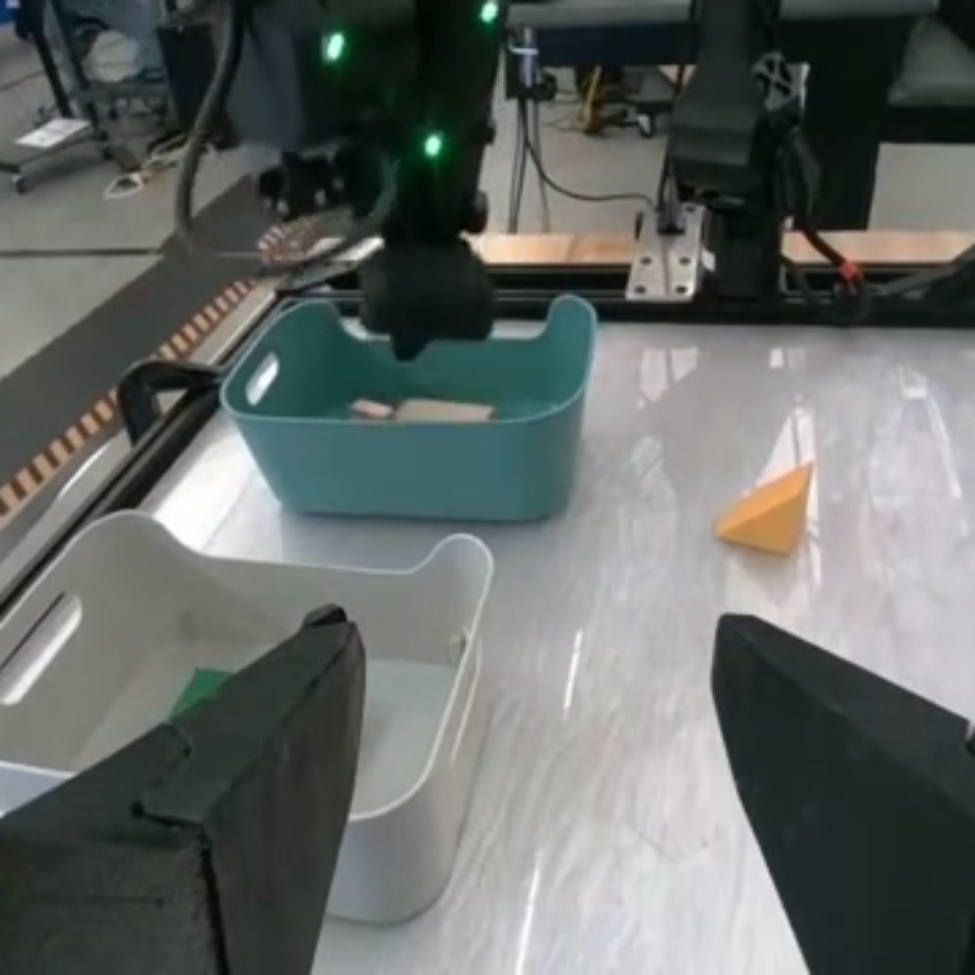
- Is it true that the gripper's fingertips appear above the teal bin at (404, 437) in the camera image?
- no
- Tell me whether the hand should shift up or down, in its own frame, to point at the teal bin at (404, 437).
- down
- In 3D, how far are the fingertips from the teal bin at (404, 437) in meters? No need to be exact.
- 0.37 metres
